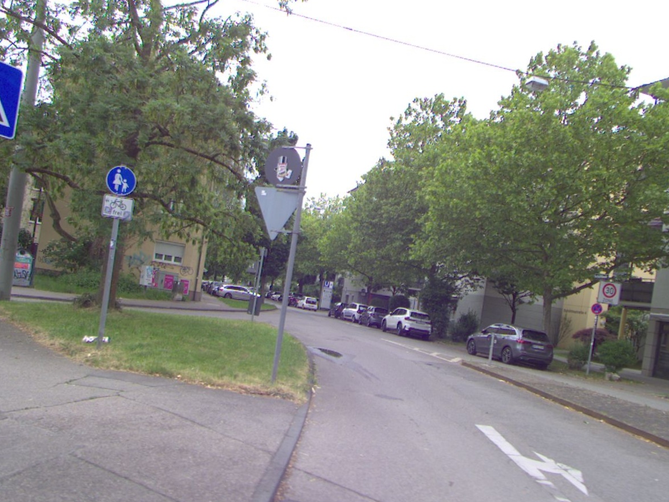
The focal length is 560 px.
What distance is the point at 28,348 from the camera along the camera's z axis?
29.4 feet

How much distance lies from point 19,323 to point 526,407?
10.1 m

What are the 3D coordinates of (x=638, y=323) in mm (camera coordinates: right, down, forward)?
(18509, 4255, 33922)

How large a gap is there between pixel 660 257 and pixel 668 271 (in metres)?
1.81

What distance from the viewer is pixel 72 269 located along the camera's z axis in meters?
30.6

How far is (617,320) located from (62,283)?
1265 inches

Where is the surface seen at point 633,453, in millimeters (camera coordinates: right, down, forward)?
(4072, 2652, 7446)

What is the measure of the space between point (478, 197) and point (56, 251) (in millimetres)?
25170

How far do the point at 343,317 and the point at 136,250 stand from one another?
17918 mm

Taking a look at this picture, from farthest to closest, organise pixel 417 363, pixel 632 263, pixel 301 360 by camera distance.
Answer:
pixel 632 263 → pixel 417 363 → pixel 301 360

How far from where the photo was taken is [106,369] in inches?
301

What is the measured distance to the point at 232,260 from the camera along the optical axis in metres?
19.4

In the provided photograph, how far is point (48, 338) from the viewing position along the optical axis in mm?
9752

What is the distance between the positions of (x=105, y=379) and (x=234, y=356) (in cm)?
349

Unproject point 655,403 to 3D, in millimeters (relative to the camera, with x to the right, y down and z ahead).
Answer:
(9413, 4295, 16168)

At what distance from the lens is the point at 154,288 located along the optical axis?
100ft

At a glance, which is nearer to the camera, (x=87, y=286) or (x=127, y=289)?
(x=87, y=286)

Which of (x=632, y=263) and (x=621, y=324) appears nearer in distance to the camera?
(x=632, y=263)

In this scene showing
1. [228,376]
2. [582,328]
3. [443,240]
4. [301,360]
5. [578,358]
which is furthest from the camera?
[582,328]

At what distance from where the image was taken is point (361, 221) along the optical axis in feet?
123

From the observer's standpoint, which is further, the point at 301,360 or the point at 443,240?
the point at 443,240

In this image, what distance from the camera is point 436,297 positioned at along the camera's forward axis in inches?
1326

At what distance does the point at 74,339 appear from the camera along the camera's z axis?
961 centimetres
